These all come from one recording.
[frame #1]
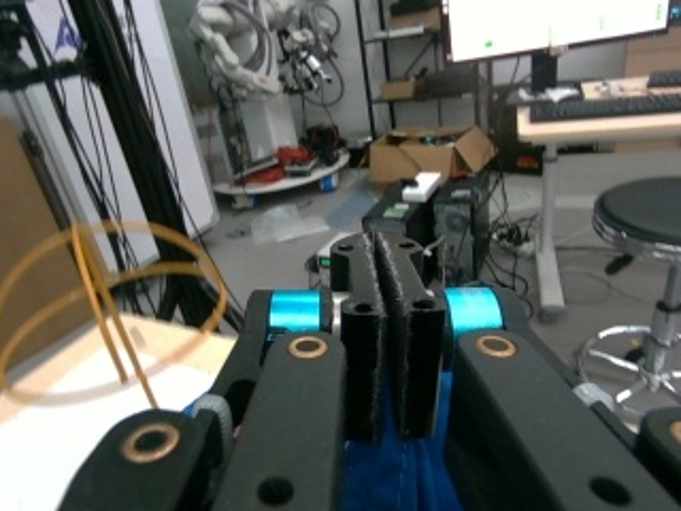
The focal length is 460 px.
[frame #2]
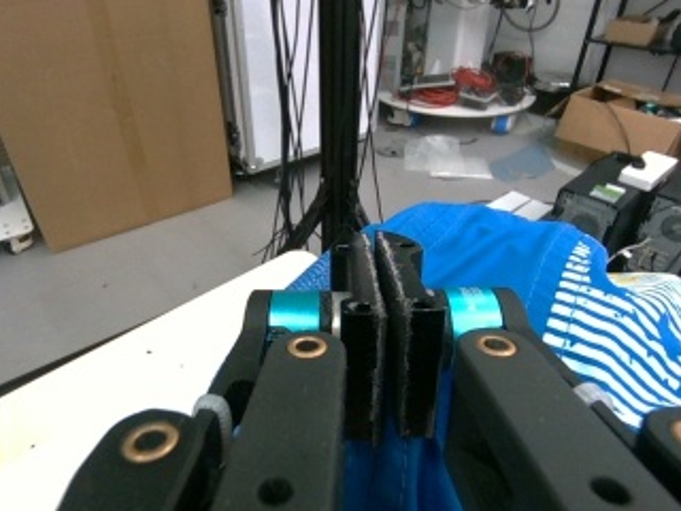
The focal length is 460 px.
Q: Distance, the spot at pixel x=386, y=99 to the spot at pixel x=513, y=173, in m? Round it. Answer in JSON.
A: {"value_m": 0.9}
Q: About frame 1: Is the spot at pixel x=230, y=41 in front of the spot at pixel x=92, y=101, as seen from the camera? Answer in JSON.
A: {"value": false}
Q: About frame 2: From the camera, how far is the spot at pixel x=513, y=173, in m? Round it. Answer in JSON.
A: {"value_m": 2.3}
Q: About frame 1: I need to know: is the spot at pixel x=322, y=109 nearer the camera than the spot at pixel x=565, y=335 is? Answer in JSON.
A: {"value": false}
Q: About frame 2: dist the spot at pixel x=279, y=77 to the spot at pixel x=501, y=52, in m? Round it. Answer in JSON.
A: {"value_m": 2.4}
